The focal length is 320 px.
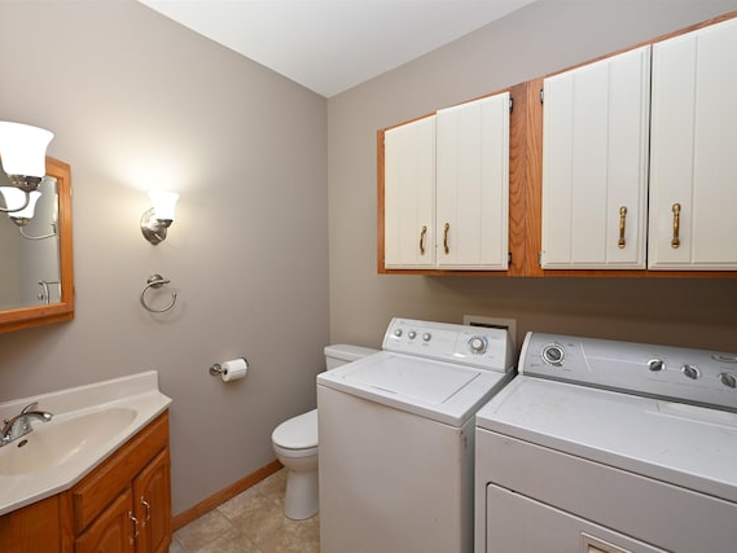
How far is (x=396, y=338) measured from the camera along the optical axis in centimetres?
183

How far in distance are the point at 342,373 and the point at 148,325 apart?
1.06 meters

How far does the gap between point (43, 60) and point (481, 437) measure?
2.27 m

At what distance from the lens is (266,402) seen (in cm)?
223

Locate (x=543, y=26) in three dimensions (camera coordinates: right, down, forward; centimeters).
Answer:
(89, -126, 159)

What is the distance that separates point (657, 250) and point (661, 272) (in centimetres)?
8

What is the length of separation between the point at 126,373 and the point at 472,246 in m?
1.79

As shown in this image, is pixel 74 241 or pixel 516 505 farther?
pixel 74 241

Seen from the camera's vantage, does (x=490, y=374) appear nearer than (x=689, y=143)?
No

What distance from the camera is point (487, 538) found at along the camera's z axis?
107 centimetres

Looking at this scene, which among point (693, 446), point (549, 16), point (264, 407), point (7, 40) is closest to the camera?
point (693, 446)

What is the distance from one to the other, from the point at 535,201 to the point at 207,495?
7.83 feet

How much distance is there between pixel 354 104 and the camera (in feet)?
7.94

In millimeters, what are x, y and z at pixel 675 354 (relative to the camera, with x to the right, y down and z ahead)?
(1158, 293, 1170)

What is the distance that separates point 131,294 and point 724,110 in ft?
7.99

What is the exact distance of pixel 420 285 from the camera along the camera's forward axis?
2.12 meters

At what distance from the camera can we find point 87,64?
1486 mm

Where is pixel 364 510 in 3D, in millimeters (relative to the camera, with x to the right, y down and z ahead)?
(-13, 990, 1355)

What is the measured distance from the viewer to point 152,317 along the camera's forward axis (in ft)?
5.63

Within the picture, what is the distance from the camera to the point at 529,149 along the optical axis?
1.31 m

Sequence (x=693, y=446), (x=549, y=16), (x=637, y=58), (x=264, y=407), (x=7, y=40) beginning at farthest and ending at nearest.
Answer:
(x=264, y=407) > (x=549, y=16) > (x=7, y=40) > (x=637, y=58) > (x=693, y=446)

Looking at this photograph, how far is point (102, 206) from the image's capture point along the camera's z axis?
1543 millimetres

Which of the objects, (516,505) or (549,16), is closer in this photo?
(516,505)
